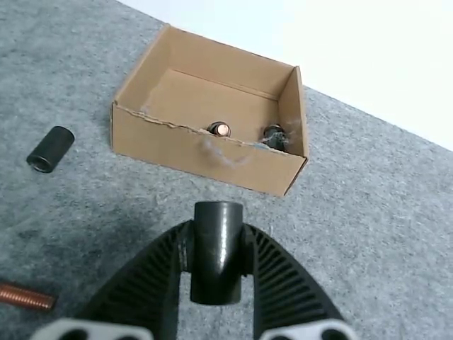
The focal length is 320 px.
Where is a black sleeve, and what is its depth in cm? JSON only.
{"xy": [215, 249], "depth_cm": 11.7}
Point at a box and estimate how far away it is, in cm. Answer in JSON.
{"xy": [177, 144], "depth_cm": 24.3}
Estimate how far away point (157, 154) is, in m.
0.25
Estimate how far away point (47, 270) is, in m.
0.18
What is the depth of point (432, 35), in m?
0.36
